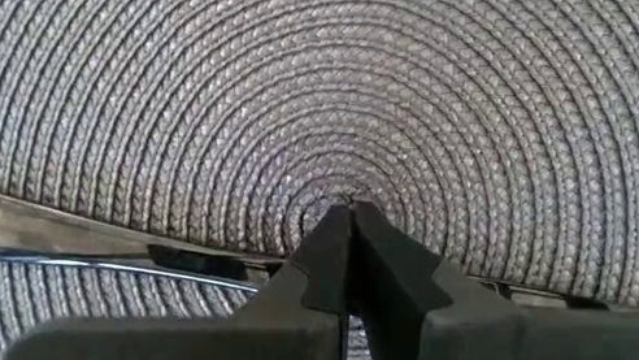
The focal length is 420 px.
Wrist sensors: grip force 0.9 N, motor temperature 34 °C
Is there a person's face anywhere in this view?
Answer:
No, there isn't.
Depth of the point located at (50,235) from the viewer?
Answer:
11.2 centimetres
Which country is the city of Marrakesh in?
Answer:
Marrakesh is in Morocco.
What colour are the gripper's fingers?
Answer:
Black or dark grey
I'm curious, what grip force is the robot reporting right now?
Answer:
The reported grip force is 0.9 N.
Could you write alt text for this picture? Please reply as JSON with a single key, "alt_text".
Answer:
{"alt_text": "Close-up of dark gripper fingers over a shiny metallic object lying on a woven surface with a pattern of concentric rings"}
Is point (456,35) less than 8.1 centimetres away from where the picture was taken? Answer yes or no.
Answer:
no
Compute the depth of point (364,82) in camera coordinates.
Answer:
10.9 centimetres
